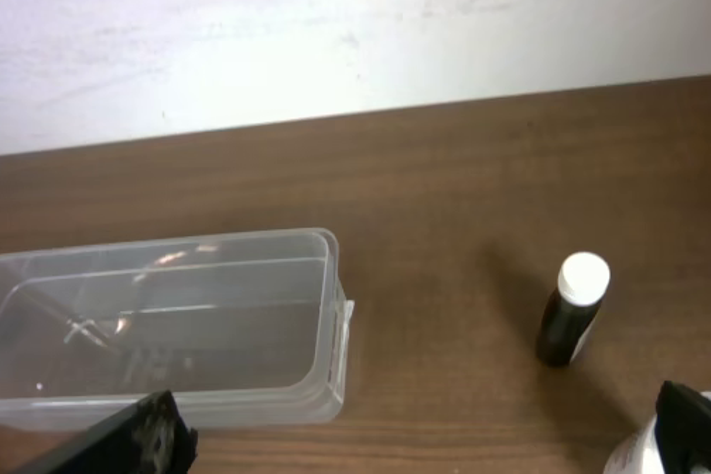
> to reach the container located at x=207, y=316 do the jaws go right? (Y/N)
N.
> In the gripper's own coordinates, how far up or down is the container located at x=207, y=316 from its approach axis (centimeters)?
You'd move 17.4 cm down.
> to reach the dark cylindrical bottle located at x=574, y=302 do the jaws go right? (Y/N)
Y.
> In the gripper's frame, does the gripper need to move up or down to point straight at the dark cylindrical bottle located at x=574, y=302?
Move the gripper down.
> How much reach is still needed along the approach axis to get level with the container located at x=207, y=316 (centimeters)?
The container located at x=207, y=316: 30.6 cm.
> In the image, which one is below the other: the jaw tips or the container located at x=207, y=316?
The jaw tips appear below the container located at x=207, y=316 in the image.
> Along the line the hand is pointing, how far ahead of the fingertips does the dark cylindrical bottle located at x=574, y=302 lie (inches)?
About 7.4 in.
